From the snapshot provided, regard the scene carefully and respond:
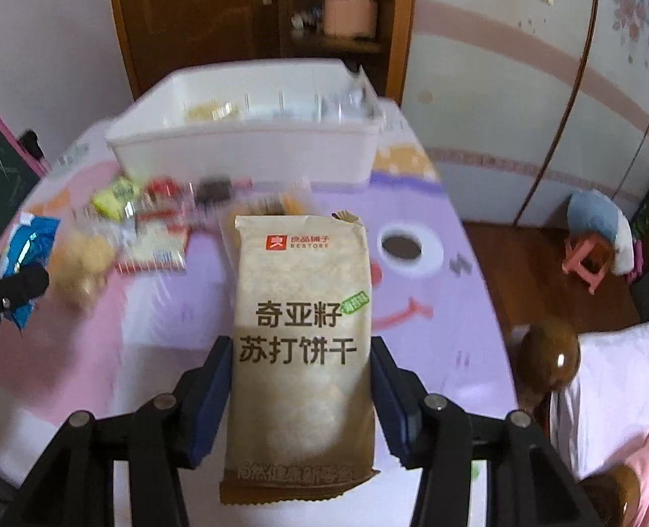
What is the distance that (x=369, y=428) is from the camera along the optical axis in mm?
98

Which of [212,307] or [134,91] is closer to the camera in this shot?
[212,307]

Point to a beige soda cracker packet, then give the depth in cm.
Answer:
(302, 319), 11.4 cm

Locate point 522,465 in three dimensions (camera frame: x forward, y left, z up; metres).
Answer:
(0.049, -0.049, -0.048)

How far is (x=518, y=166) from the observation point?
1.044 m

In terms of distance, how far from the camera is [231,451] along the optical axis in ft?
0.298

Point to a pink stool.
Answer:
(590,255)

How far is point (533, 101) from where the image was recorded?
2.637ft

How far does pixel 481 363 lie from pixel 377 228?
0.160 m

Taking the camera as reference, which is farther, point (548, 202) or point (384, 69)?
point (548, 202)

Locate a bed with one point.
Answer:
(630,369)

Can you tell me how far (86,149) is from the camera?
409 mm

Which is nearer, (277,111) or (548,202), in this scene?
(277,111)

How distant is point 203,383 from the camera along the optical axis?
0.081 meters

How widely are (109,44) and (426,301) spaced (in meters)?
1.721

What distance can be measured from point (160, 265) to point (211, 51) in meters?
1.454

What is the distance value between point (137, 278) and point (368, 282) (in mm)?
225

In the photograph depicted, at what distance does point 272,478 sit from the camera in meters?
0.085

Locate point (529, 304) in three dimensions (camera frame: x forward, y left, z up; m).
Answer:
(1.050, -0.864, -0.169)

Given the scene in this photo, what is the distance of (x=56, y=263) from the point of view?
202 millimetres
